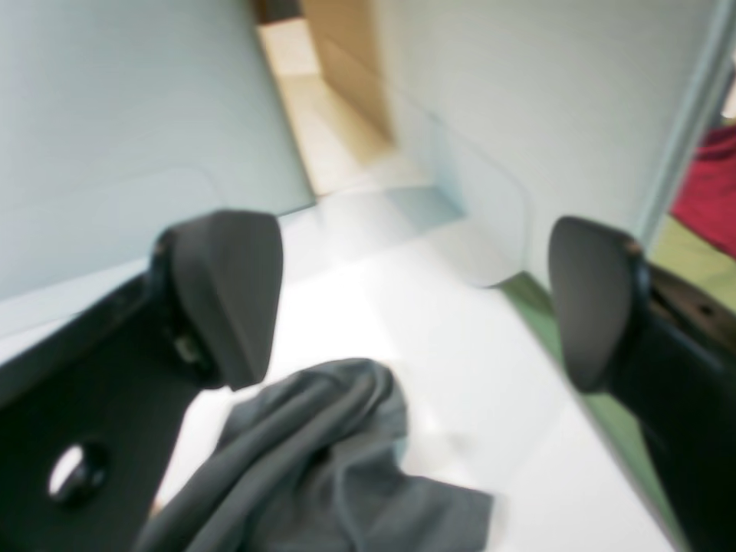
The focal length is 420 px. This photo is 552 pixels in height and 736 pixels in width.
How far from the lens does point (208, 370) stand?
0.086m

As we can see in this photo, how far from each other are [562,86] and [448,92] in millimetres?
154

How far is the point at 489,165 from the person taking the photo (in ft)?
1.301

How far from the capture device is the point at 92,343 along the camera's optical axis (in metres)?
0.065

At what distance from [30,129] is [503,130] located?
42.3 centimetres

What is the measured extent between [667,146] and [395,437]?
26.4 centimetres

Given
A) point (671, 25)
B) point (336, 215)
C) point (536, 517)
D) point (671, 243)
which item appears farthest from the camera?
point (336, 215)

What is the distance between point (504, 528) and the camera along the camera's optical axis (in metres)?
0.267

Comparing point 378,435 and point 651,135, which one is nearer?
point 651,135

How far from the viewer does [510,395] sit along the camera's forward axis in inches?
12.96

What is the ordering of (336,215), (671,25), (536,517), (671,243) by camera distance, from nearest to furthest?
(671,25), (536,517), (671,243), (336,215)

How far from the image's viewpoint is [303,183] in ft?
1.742

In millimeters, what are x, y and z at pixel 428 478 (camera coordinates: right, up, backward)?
(44, -145, -299)

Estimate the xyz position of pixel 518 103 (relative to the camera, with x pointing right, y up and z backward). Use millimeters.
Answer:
(121, 138, -324)

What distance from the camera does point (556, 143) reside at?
30.4cm

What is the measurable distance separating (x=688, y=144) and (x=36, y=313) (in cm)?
61.6

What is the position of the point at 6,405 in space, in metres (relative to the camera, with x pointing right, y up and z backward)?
(-0.042, -0.015, -0.054)

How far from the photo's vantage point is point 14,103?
15.47 inches

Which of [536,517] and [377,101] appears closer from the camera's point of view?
[536,517]

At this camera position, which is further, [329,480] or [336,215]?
[336,215]

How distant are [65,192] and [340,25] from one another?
405 mm

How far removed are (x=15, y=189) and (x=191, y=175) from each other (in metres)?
0.155

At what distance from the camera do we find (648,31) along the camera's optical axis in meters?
0.212
